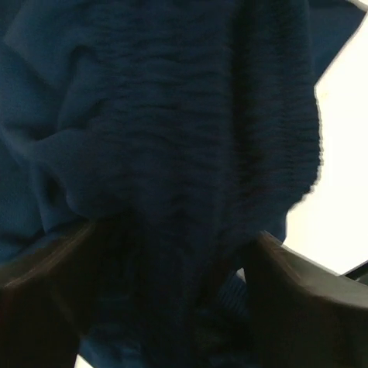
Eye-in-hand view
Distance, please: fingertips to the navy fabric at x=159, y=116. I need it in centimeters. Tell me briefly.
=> The Euclidean distance from the gripper fingertips to the navy fabric at x=159, y=116 is 4.9 cm.
